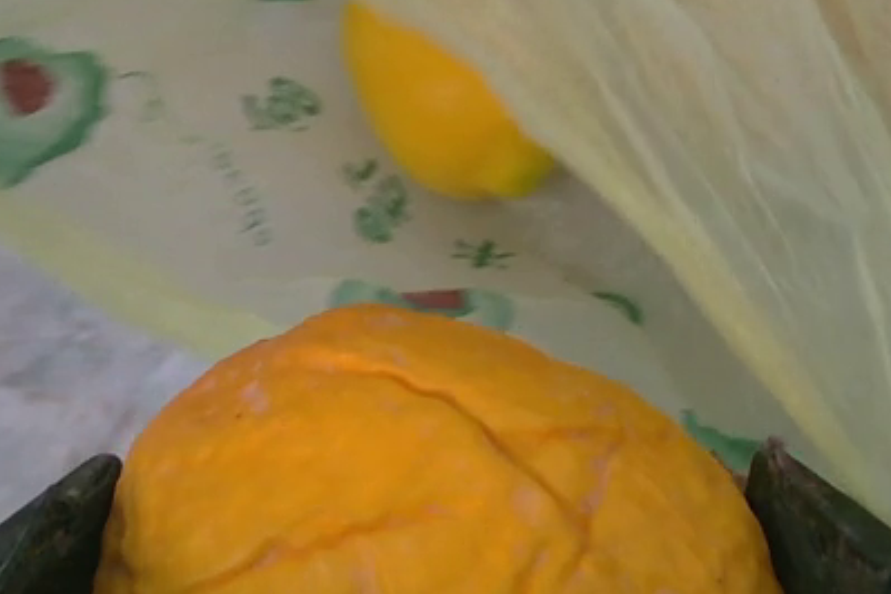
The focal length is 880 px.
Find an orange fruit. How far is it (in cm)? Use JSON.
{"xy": [434, 541], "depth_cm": 7.0}
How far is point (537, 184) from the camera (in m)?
0.26
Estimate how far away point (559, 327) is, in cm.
24.0
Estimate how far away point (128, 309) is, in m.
0.28
